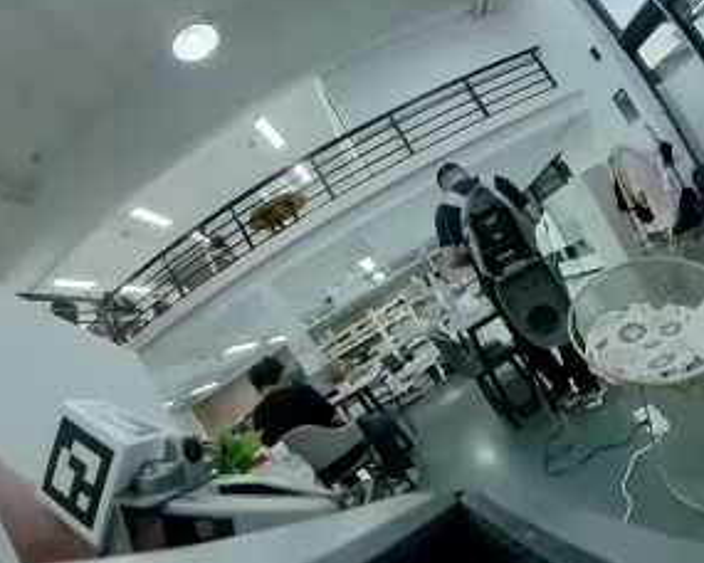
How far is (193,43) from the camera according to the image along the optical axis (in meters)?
4.174

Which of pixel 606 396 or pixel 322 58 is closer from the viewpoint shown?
pixel 606 396

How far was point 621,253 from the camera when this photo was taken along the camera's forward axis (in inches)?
169.99

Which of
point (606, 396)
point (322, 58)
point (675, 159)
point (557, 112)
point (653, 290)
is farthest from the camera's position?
point (322, 58)

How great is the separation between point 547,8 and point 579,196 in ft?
9.211

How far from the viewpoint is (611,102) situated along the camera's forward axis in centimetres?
404.4

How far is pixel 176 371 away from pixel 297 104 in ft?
14.680

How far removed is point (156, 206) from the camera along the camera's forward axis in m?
6.099

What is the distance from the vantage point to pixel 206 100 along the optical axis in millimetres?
5412

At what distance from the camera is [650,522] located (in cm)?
76.7

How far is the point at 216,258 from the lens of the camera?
5.619 metres

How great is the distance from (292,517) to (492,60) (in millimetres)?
6365

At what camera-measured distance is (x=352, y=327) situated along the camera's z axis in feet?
17.215

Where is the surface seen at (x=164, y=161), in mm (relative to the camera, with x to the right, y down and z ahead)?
(-2942, -1833, 5806)

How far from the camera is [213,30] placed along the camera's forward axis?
4132 millimetres

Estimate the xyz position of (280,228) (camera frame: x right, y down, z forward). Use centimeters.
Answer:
(-105.8, -77.7, 571.1)

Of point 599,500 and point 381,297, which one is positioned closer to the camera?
point 599,500

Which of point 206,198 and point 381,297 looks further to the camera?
point 206,198

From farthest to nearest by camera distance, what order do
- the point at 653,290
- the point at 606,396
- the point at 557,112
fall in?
1. the point at 557,112
2. the point at 606,396
3. the point at 653,290

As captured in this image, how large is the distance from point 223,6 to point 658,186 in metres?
5.975

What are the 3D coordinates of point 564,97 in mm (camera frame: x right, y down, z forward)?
(2901, -2788, 4610)

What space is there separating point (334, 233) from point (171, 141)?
2.958 m

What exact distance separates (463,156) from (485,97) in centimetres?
112.7
